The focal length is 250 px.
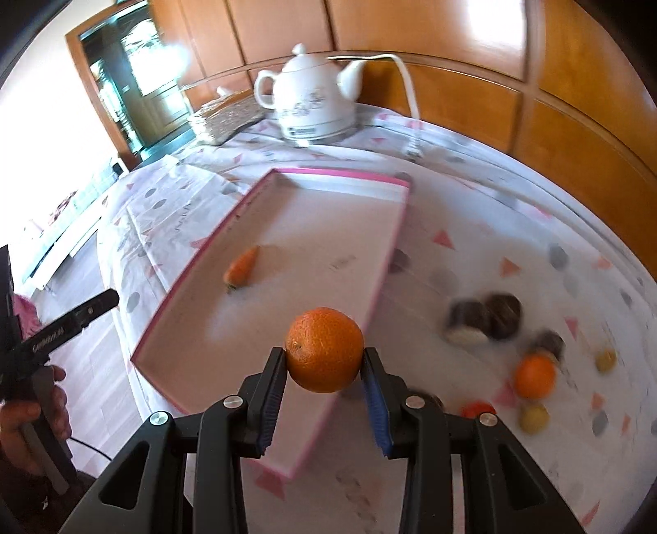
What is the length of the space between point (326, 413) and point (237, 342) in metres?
0.107

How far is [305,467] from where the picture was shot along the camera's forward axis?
14.9 cm

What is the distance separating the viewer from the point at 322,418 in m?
0.140

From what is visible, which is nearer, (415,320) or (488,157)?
(415,320)

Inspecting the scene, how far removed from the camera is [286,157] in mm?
374

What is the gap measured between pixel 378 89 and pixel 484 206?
1.061ft

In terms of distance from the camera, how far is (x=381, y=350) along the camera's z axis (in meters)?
0.191

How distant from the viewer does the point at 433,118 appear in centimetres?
34.2

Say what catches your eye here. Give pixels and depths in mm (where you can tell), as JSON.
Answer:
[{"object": "shallow pink-rimmed cardboard tray", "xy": [400, 193]}, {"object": "round orange fruit", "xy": [325, 355], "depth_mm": 101}]

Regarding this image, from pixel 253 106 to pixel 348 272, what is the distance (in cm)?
56.4

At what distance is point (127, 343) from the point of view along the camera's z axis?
0.258 m

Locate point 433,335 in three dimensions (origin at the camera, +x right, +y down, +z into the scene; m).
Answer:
(0.090, 0.040, 0.191)

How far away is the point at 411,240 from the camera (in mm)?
245

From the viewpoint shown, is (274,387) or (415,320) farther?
(415,320)

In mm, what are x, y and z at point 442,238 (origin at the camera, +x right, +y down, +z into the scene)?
(126, -51, 243)

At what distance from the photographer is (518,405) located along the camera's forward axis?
0.475ft

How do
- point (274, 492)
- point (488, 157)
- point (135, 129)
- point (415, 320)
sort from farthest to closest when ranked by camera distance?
1. point (135, 129)
2. point (488, 157)
3. point (415, 320)
4. point (274, 492)

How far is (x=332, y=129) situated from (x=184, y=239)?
0.303 meters
